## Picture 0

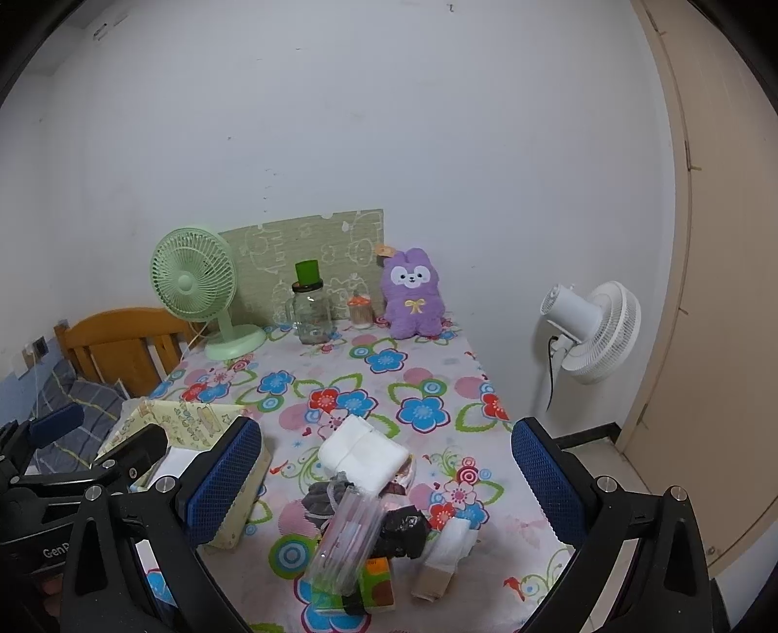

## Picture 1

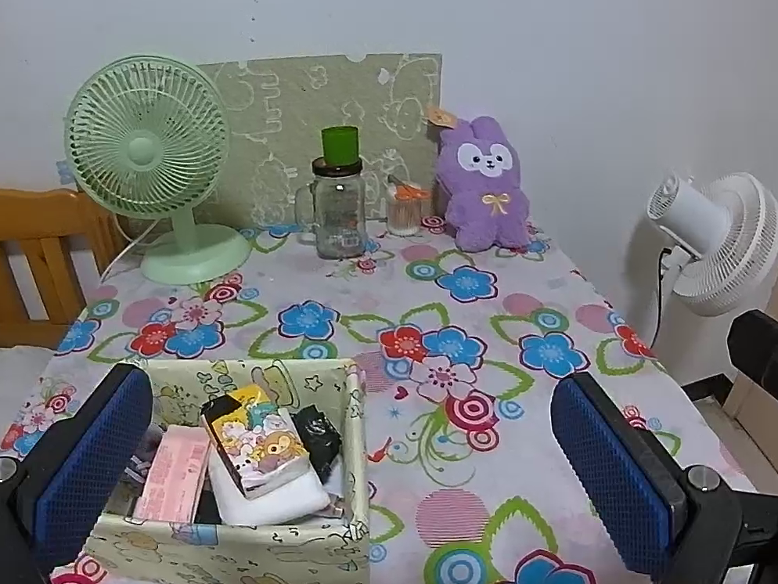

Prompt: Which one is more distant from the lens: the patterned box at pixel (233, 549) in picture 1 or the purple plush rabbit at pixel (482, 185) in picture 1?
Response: the purple plush rabbit

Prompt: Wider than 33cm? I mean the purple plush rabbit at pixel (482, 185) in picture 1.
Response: nope

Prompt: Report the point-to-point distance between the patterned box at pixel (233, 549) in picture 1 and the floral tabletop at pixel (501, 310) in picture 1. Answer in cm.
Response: 43.5cm

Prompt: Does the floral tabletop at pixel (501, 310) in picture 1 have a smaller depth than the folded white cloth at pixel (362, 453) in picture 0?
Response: nope

